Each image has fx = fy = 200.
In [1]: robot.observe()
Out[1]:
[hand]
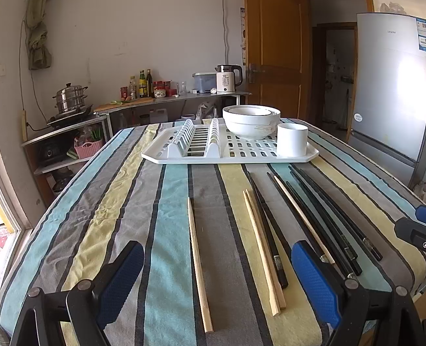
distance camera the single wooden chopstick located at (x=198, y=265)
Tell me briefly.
18.5 centimeters.
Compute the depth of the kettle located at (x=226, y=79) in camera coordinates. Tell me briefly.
Somewhere near 143.0 centimeters.
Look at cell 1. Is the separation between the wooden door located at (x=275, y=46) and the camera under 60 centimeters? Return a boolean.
False
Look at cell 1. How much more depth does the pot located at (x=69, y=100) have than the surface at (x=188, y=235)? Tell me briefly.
Just about 91.6 centimeters.
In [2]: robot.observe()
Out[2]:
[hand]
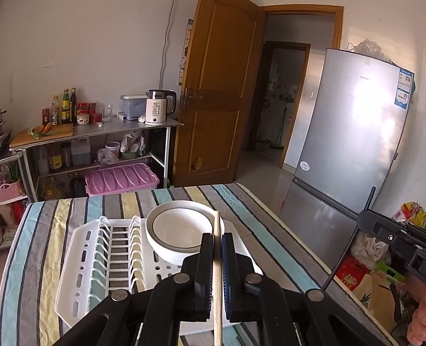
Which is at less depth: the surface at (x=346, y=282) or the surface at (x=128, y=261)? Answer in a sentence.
I'd say the surface at (x=128, y=261).
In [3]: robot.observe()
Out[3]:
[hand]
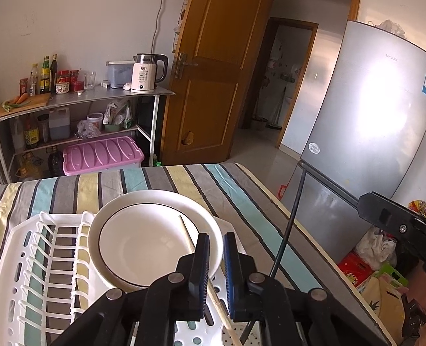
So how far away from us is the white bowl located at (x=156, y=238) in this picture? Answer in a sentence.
That's 23.6 centimeters.
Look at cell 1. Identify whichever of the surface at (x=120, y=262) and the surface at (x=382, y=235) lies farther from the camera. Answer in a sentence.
That would be the surface at (x=382, y=235).
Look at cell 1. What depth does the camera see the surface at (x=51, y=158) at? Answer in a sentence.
I'd estimate 120.2 centimeters.
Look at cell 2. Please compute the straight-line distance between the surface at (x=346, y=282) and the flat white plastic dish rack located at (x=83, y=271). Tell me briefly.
Best guess: 140.7 centimeters.
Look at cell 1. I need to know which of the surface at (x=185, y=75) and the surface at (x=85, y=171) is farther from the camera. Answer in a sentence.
The surface at (x=185, y=75) is deeper.
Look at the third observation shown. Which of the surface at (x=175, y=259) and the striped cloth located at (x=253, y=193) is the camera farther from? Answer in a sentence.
That would be the striped cloth located at (x=253, y=193).
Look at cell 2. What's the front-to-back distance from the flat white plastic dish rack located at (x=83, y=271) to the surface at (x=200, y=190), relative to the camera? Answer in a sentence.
I'd say 36.1 centimeters.
